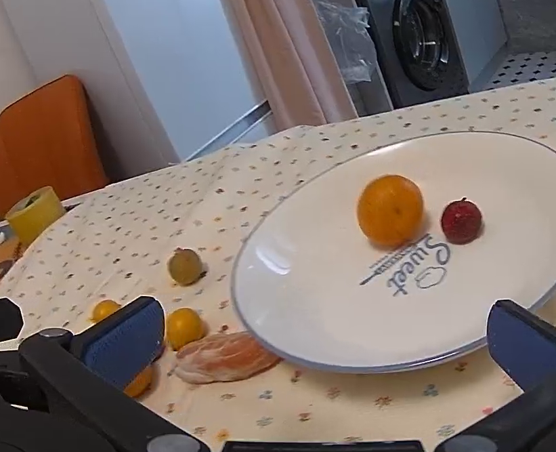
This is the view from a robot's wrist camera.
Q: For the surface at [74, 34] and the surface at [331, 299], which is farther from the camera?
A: The surface at [74, 34]
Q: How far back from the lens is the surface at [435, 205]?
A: 0.3 meters
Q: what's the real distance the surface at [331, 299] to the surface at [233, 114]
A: 1.0 meters
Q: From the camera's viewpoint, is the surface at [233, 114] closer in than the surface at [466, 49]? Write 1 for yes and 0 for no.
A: 1
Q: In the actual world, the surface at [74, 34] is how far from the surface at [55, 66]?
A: 0.2 meters
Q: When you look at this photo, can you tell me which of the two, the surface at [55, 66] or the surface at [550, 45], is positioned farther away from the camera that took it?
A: The surface at [550, 45]
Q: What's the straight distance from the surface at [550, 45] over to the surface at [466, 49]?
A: 0.6 meters
